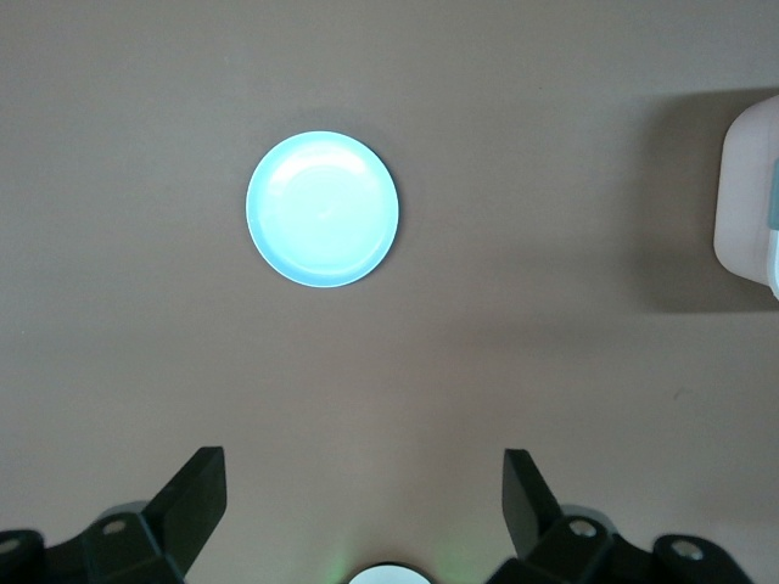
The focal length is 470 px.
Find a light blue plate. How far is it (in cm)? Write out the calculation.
Location: (323, 195)
Edge pixels: (322, 132), (322, 286)
Span in the image = 286 - 132 = 154 px
True span ~ 18.5 cm
Distance = focal length * true span / span in the image = 470 * 18.5 / 154 = 56.5 cm
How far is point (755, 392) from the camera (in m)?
0.598
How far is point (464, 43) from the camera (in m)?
0.534
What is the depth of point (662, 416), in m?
0.613
